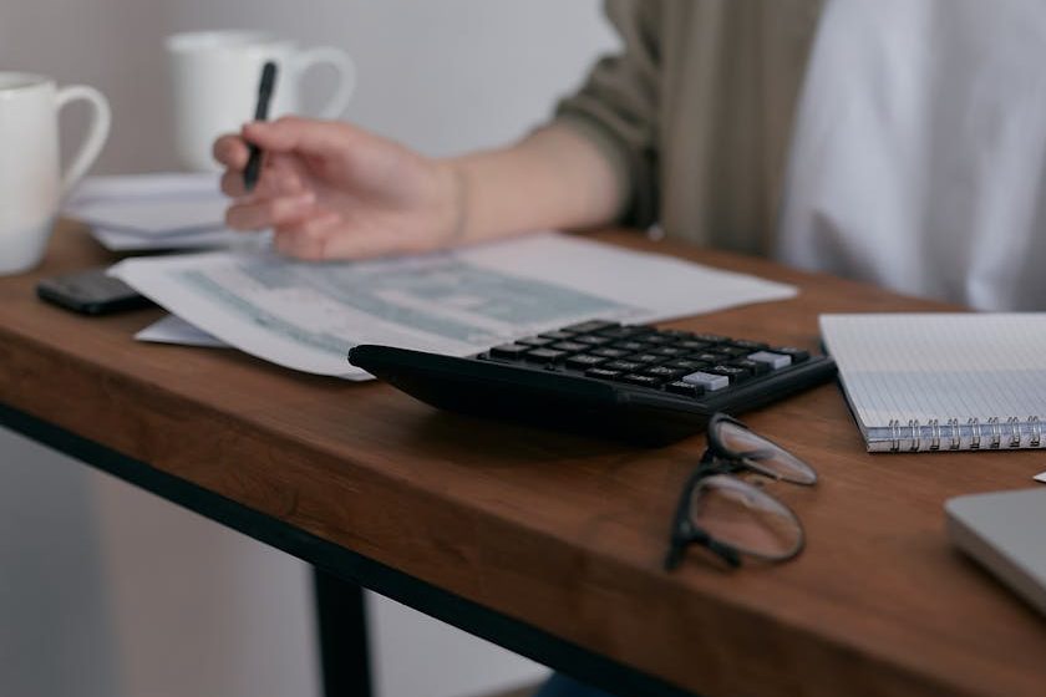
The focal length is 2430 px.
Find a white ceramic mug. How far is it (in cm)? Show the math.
Pixel: (238, 84)
Edges: (172, 100), (351, 59)
Size in the image = √((351 - 172)² + (100 - 59)²) = 184 px
Physical size ≈ 10.3 cm
Depth = focal length · physical size / size in the image = 2430 · 10.3 / 184 = 136.0 cm
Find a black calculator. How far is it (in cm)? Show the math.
Pixel: (603, 378)
Edges: (349, 360), (832, 374)
Size in the image = √((832 - 349)² + (374 - 360)²) = 483 px
Physical size ≈ 19.2 cm
Depth = focal length · physical size / size in the image = 2430 · 19.2 / 483 = 96.6 cm
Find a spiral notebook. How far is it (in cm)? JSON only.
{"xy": [1001, 383], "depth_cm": 101.7}
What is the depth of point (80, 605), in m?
1.586
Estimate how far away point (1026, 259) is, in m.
1.333
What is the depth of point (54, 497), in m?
1.553
